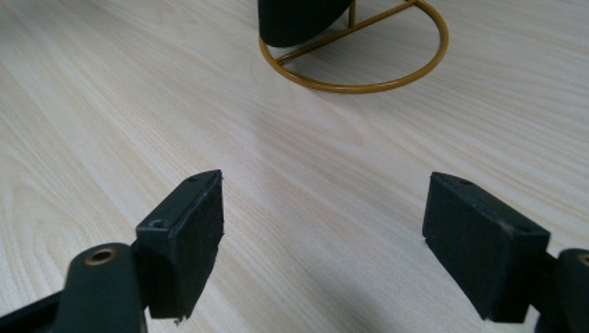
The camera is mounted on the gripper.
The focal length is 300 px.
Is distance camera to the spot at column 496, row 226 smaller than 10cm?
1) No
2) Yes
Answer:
2
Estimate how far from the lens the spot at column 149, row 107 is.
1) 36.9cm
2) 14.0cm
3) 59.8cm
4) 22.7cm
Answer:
4
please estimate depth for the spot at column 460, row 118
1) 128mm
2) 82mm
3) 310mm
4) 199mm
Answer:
4
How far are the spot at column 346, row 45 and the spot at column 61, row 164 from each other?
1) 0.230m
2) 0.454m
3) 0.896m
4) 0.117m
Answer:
1
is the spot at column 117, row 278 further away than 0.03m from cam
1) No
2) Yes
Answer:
2
